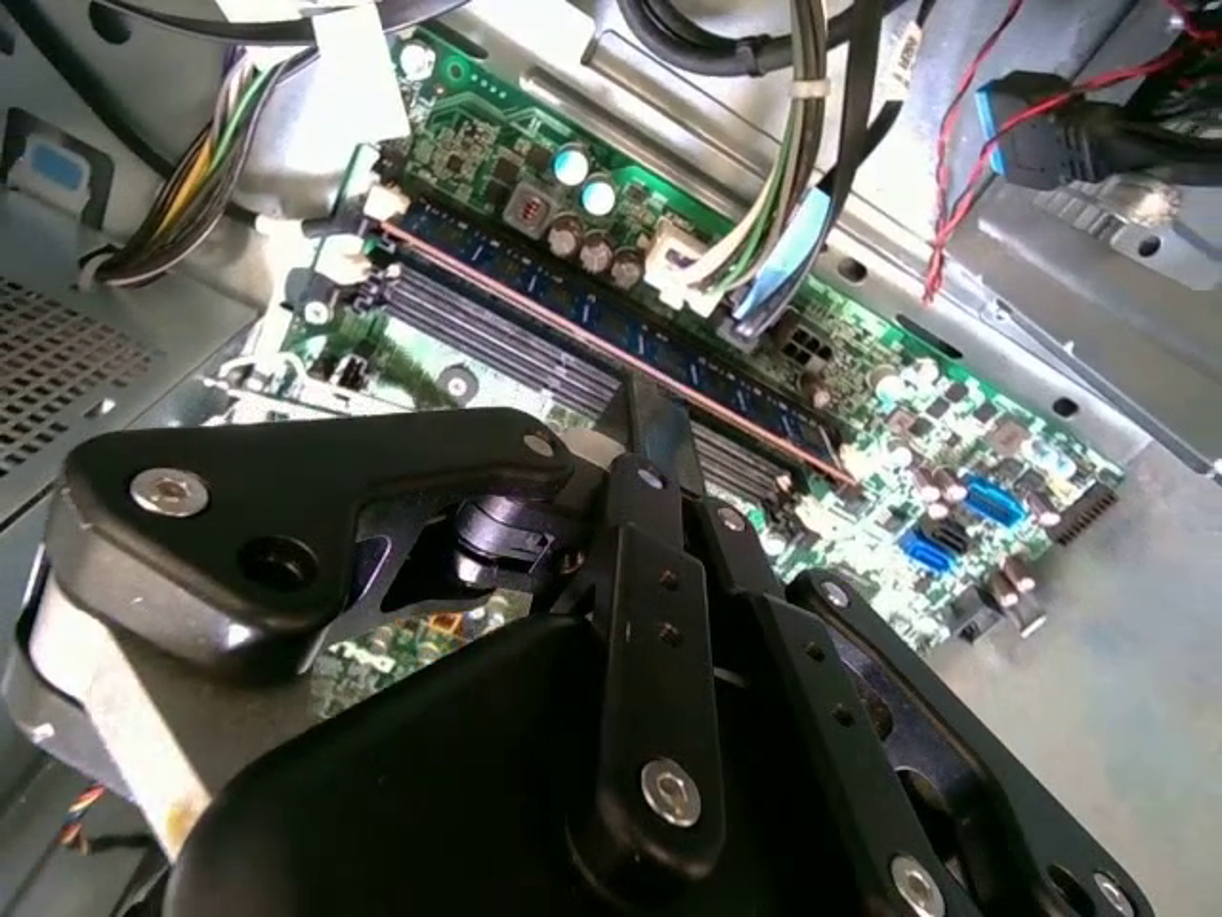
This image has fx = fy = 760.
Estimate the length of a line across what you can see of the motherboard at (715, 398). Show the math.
True size ≈ 23.8 cm
Edge pixels: (348, 179), (1033, 589)
Size in the image = sqrt((1033 - 348)^2 + (589 - 179)^2) = 798 px
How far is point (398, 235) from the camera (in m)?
0.172
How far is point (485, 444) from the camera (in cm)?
10.5
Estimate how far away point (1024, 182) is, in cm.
16.6
